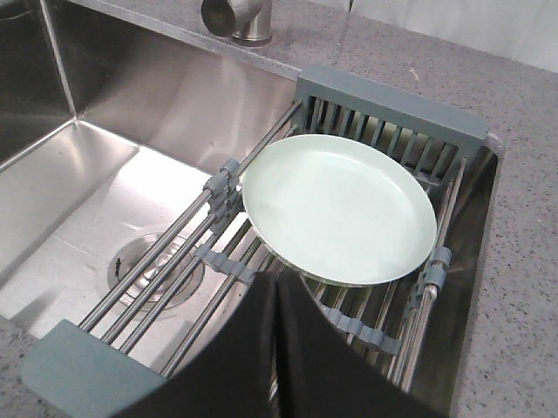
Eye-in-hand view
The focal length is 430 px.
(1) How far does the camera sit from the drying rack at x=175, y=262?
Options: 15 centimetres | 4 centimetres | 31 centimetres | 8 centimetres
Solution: 31 centimetres
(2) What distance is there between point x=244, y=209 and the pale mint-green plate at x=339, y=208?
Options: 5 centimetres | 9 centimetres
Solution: 9 centimetres
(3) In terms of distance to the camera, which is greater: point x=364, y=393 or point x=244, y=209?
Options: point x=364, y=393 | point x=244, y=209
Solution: point x=244, y=209
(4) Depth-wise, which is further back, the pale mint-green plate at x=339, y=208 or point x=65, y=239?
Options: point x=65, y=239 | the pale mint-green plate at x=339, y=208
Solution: point x=65, y=239
